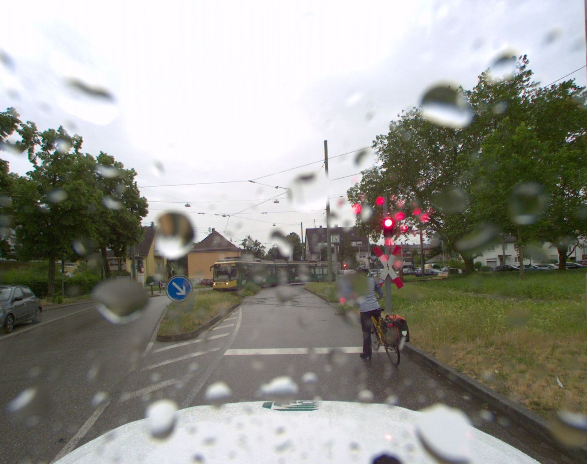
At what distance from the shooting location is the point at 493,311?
7724mm

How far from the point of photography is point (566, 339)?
19.3 ft

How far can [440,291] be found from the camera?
46.6 ft

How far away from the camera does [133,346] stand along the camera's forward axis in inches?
312

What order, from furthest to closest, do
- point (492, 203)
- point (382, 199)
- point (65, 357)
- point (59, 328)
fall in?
1. point (382, 199)
2. point (492, 203)
3. point (59, 328)
4. point (65, 357)

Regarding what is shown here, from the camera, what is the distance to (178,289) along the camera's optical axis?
8650 mm

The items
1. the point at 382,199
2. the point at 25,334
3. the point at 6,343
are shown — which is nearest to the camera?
the point at 6,343

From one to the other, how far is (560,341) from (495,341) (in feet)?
3.40

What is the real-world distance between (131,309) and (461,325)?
752 cm

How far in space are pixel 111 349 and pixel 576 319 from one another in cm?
970

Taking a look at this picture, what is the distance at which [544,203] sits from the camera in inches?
830

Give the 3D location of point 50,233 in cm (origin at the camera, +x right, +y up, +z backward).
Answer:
(-1561, -17, -2162)

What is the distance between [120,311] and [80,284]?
29.5 metres

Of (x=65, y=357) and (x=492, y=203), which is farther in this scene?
(x=492, y=203)

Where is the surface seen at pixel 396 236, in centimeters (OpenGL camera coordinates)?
(1143, -67, -3867)

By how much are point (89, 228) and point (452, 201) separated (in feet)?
92.4

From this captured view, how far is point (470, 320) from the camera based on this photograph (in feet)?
21.9

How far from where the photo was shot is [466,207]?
27.5 meters

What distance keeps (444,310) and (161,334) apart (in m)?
6.99

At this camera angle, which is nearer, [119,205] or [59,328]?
[59,328]

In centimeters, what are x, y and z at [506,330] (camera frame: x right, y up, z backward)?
(407, -189, -645)

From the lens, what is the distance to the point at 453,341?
6330mm

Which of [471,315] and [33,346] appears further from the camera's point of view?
[33,346]
